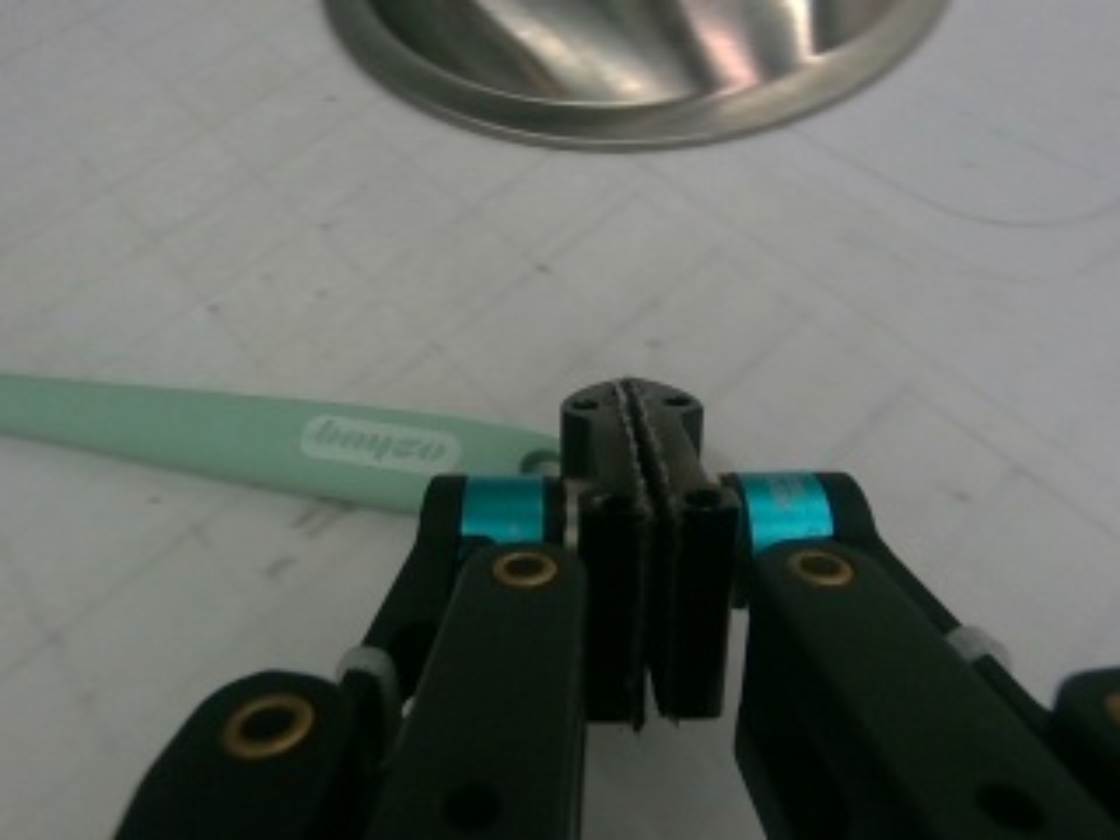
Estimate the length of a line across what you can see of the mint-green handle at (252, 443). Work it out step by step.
Physical size ≈ 1.4 cm
Endpoints: (248, 481), (259, 397)
Size in the image = sqrt((259 - 248)^2 + (481 - 397)^2) = 85 px
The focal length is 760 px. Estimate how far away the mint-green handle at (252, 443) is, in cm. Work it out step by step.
Distance = focal length * physical size / size in the image = 760 * 1.4 / 85 = 12.5 cm
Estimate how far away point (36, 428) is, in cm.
12.4
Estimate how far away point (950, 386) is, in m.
0.117
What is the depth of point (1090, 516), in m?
0.106
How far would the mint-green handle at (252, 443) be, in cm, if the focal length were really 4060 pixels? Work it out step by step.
Distance = focal length * physical size / size in the image = 4060 * 1.4 / 85 = 66.9 cm
